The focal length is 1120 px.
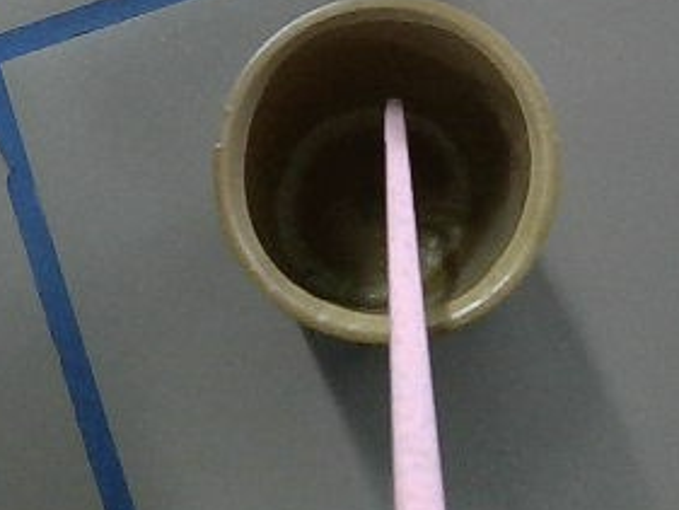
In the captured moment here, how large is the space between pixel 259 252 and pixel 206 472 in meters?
0.149

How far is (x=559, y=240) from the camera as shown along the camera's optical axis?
392mm

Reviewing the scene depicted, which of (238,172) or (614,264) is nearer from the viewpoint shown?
(238,172)

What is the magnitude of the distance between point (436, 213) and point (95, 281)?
0.122 metres

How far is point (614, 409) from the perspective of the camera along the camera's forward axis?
15.42 inches

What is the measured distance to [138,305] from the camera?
0.392 meters

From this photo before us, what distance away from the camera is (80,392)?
0.392m

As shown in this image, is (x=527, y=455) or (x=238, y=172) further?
(x=527, y=455)

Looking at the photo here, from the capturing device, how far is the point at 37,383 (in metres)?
0.392

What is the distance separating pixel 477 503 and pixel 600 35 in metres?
0.168

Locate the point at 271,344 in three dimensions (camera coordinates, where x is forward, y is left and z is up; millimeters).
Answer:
(392, 23, -31)

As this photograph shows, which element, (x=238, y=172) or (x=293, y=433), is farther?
(x=293, y=433)

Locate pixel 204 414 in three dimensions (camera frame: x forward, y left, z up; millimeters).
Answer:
(392, 47, -54)

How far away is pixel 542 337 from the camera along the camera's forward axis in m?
0.392

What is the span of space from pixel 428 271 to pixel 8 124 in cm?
16.0

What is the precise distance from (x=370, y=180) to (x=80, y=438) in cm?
13.4

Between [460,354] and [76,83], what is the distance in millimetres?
165

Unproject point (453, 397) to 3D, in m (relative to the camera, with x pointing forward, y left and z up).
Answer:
(0.392, -0.039, -0.048)

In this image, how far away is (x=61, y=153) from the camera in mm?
392

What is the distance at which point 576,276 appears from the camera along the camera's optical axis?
15.42 inches

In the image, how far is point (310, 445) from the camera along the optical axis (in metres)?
0.392
